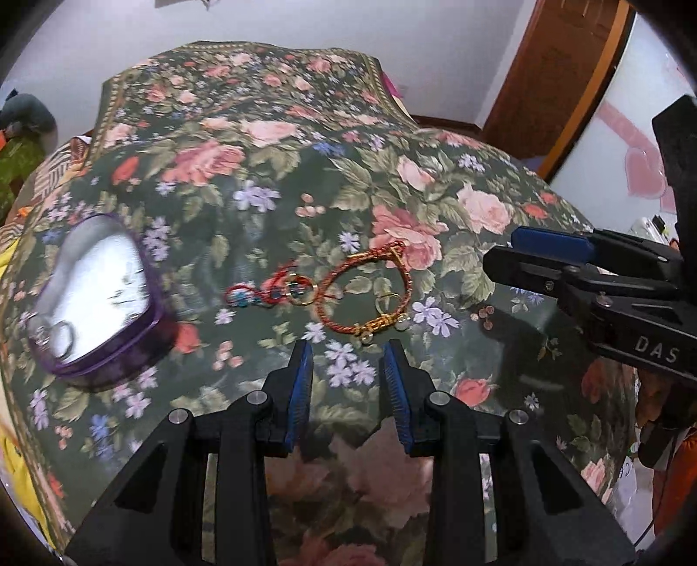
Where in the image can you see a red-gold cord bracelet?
(366, 296)

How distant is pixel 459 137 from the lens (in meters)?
0.244

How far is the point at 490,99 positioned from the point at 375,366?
7.526 feet

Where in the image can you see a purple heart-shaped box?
(94, 301)

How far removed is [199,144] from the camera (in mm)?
169

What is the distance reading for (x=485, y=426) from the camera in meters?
0.066

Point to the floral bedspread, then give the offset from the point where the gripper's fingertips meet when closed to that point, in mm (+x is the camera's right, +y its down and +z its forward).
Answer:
(279, 144), offset (-55, -142, 57)

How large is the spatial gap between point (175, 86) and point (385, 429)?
25.74 inches

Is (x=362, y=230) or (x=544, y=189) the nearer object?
(x=362, y=230)

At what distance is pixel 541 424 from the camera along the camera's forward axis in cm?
10.4

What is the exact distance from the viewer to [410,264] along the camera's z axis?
0.170 metres

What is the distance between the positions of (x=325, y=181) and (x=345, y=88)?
21.26 inches

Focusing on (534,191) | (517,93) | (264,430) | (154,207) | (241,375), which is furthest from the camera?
(517,93)

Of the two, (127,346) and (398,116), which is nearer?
(127,346)

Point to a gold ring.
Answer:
[302,291]

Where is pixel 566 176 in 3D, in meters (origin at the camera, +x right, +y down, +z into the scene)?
(0.935, -0.451, 0.807)

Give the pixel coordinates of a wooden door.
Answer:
[562,74]

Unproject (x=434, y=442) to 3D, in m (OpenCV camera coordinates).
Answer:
(0.024, 0.046, 0.064)

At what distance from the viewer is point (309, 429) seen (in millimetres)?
107

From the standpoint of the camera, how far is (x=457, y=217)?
18.0cm

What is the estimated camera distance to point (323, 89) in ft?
1.636

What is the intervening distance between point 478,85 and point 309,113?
1.973 m
